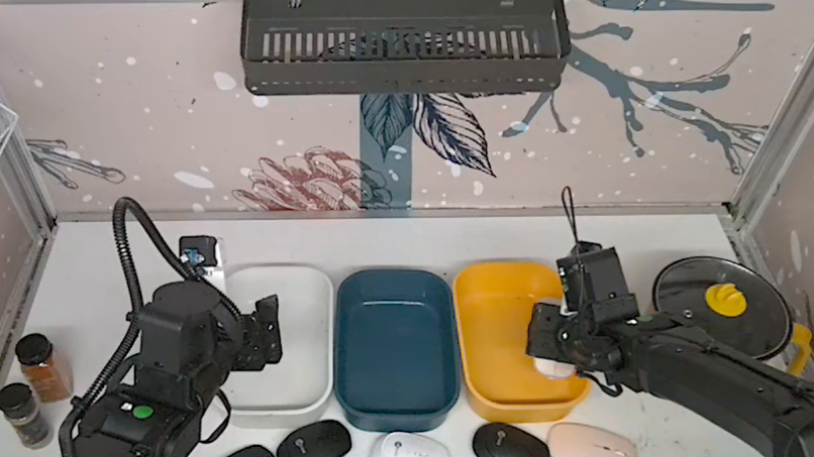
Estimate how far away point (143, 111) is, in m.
1.134
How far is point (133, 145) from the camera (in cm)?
118.7
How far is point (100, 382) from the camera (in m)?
0.630
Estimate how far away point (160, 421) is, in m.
0.594
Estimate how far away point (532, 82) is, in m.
0.931
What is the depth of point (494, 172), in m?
1.232
